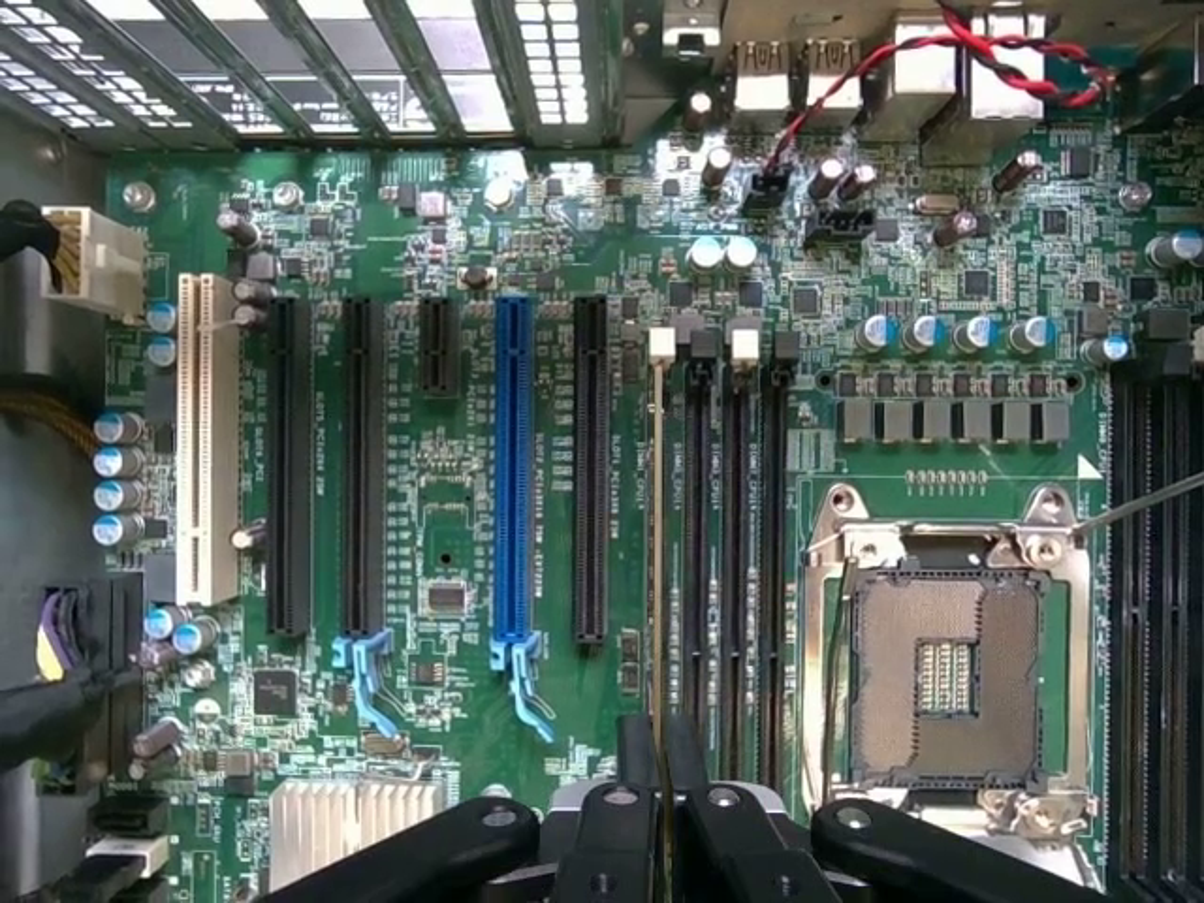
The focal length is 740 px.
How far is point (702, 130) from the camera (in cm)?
20.1
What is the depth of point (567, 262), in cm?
20.3
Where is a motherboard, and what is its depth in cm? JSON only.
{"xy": [508, 450], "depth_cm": 19.6}
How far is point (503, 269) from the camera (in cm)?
20.4
